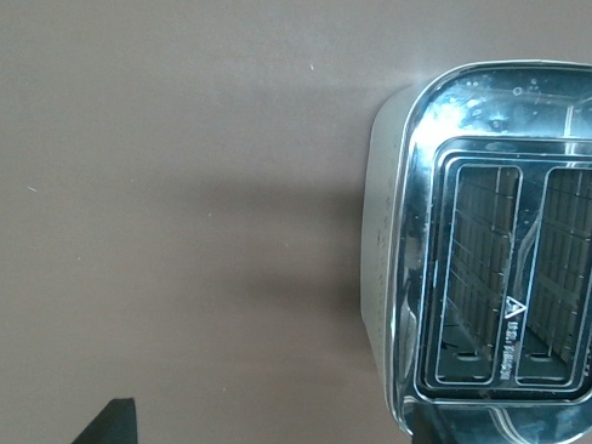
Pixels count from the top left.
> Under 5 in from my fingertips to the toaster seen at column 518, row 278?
nope
